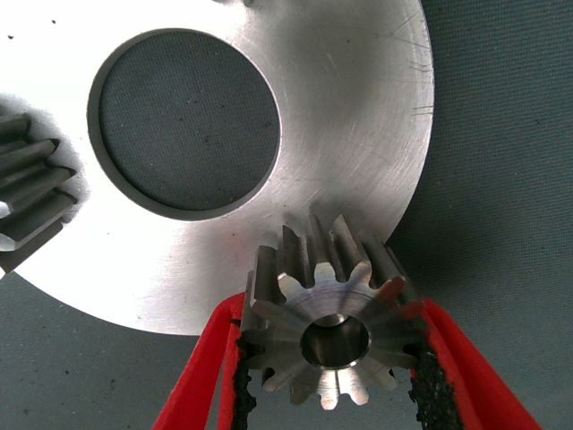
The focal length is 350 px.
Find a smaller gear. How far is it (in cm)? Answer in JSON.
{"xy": [326, 336], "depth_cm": 8.4}
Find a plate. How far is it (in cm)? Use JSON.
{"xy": [358, 134], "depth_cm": 9.8}
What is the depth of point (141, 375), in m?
0.13
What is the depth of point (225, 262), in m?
0.11
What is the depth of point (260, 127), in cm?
10.1
